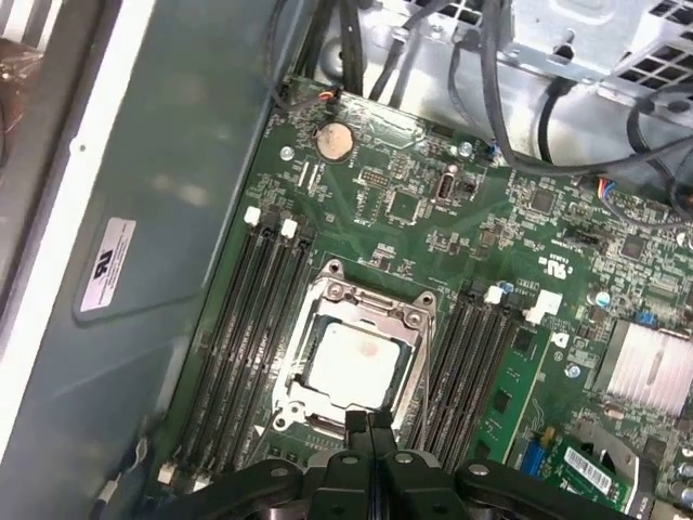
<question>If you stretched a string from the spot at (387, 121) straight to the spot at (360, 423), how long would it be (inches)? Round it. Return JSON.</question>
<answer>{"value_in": 7}</answer>
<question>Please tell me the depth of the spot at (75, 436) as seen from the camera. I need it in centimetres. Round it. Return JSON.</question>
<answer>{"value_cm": 15}</answer>
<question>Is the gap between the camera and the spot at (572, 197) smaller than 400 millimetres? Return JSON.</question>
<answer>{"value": true}</answer>
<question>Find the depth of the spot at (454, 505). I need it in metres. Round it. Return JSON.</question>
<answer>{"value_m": 0.09}</answer>
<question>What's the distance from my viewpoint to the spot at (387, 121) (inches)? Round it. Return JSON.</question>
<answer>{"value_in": 10}</answer>
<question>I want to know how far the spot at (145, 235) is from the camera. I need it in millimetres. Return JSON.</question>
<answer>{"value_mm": 152}</answer>
